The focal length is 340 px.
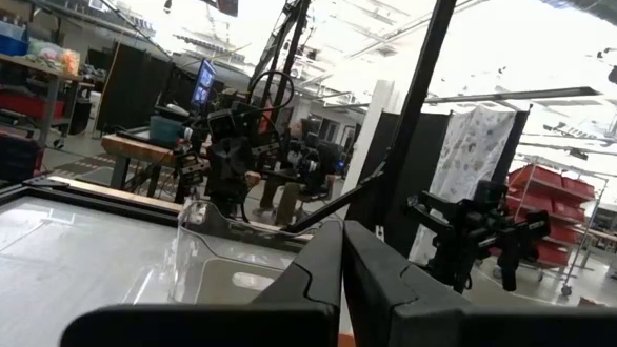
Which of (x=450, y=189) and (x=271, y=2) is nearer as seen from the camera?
(x=450, y=189)

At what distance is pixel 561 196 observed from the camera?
334.4 centimetres

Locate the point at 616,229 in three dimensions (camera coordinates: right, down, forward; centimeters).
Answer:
(345.0, 63.2, 372.6)

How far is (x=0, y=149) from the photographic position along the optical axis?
3.013 metres

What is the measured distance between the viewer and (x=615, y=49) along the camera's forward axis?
2.881 metres

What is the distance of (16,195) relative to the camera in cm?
64.3

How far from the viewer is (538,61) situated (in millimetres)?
3652

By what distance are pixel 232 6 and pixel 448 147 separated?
321.7cm

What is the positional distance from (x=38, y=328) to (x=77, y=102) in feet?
17.278

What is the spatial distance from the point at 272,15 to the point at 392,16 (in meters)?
1.529

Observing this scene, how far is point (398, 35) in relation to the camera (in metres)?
4.299

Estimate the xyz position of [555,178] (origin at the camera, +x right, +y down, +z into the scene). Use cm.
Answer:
(243.0, 4.7, 329.4)

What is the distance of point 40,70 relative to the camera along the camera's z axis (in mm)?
4141

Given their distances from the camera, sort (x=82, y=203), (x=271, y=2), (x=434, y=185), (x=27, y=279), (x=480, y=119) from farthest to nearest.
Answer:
(x=271, y=2)
(x=434, y=185)
(x=480, y=119)
(x=82, y=203)
(x=27, y=279)

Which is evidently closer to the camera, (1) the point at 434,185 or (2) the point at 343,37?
(1) the point at 434,185

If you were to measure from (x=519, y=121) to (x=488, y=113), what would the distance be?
39.8cm

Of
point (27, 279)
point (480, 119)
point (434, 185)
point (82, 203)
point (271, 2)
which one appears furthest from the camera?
point (271, 2)

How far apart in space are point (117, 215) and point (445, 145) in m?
3.140

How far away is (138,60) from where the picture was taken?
4.638 m

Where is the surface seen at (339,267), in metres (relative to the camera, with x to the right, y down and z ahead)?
(0.007, 0.020, 0.073)

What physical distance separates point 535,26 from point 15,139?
15.670 ft

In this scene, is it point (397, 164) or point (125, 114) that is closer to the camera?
point (397, 164)

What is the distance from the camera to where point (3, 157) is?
302.7 cm
